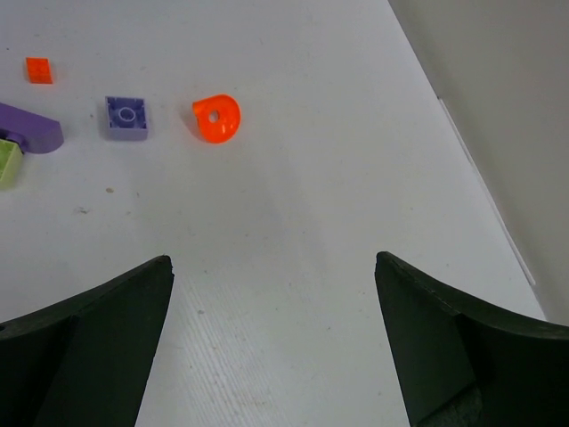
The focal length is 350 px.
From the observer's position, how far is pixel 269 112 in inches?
15.52

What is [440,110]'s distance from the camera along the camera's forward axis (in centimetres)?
53.8

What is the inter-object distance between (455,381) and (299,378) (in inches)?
10.66

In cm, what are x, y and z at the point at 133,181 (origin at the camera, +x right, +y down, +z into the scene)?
(-13.3, -2.8, 30.8)

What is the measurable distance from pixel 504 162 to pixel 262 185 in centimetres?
38.6

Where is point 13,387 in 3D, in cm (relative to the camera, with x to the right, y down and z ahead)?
(-4.9, 3.2, 6.4)

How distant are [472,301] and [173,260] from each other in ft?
0.849

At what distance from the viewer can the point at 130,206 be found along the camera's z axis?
0.987 feet

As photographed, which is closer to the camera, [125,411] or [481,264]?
[125,411]

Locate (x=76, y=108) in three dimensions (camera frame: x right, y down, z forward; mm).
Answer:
(-181, -91, 304)

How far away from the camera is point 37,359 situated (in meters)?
0.070

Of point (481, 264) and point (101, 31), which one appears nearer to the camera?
point (101, 31)

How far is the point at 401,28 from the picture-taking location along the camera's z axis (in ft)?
1.821

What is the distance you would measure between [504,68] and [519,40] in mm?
36

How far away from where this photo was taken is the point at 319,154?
0.408m

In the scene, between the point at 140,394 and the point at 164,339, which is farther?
the point at 164,339

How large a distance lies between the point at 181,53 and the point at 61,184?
182 millimetres

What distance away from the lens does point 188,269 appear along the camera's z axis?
12.07 inches

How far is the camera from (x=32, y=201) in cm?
27.0

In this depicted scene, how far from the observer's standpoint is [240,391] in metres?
0.296

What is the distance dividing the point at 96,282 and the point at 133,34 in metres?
0.243

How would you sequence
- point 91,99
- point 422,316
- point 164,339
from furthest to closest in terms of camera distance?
point 91,99, point 164,339, point 422,316

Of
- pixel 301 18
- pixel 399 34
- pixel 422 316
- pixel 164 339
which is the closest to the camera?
pixel 422 316
